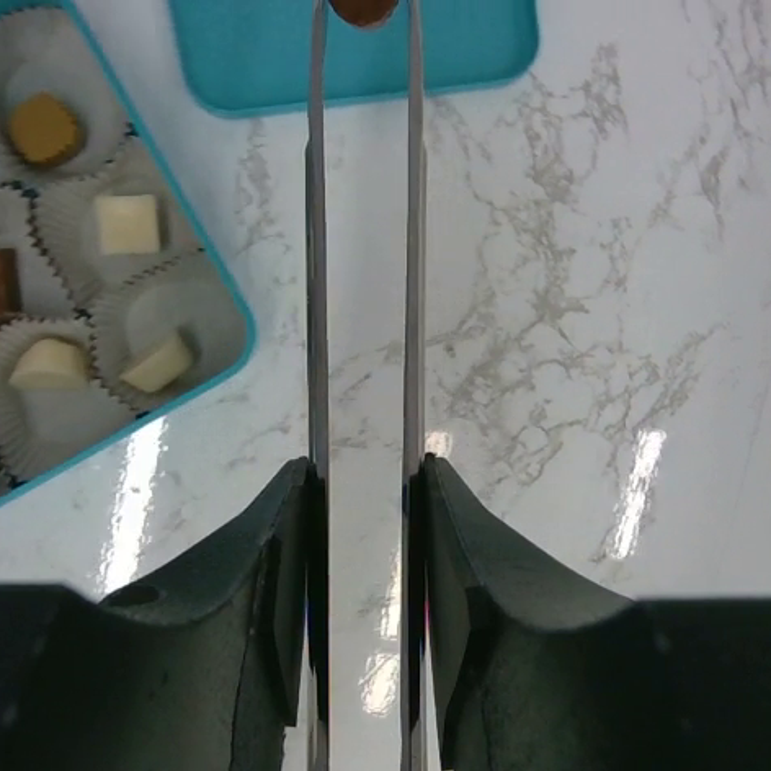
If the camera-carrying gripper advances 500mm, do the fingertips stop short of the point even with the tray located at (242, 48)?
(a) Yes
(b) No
b
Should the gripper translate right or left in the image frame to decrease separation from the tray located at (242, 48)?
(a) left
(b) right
a
